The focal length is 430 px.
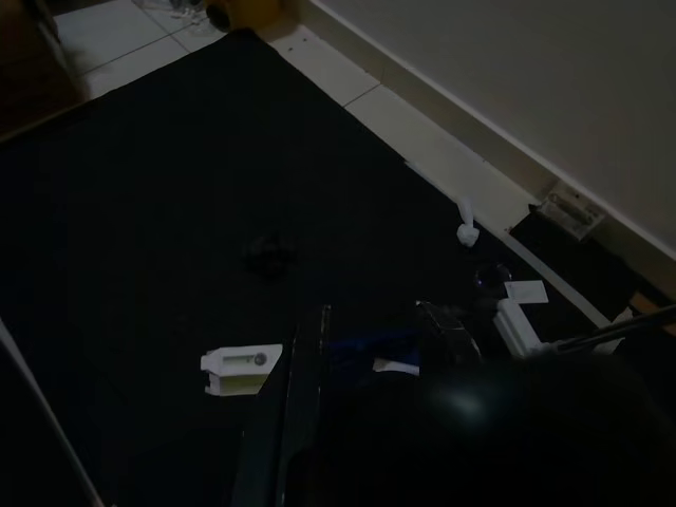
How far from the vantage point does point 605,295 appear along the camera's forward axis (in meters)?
0.879

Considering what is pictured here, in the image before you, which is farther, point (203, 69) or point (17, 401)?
point (203, 69)

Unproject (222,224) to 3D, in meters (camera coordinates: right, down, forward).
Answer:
(-0.254, -0.059, 0.918)

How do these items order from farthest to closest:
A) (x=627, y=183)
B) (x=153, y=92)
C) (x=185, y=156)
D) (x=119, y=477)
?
(x=153, y=92) > (x=185, y=156) > (x=627, y=183) > (x=119, y=477)

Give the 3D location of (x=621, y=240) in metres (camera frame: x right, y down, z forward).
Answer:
(0.578, -0.024, 0.888)

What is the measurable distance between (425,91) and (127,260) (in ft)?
2.577

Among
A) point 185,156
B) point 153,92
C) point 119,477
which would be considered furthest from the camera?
point 153,92

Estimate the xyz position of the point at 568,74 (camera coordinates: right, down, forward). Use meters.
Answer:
(0.416, -0.326, 0.788)

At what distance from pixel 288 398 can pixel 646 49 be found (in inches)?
33.13

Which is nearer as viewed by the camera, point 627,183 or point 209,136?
point 627,183

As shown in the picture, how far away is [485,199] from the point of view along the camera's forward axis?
0.988 meters

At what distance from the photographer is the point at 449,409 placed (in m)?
0.084

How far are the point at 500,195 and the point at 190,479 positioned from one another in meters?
0.841

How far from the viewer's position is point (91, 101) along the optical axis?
106.8 centimetres

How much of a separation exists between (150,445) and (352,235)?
536mm

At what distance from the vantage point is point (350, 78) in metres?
1.166

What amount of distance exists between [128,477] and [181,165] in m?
0.637

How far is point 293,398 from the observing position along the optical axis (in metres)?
0.091

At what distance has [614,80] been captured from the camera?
2.419ft

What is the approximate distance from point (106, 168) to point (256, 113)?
1.218ft

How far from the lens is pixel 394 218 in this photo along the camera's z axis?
0.947 meters

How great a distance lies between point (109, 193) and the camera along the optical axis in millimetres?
942

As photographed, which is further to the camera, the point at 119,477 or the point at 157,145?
the point at 157,145
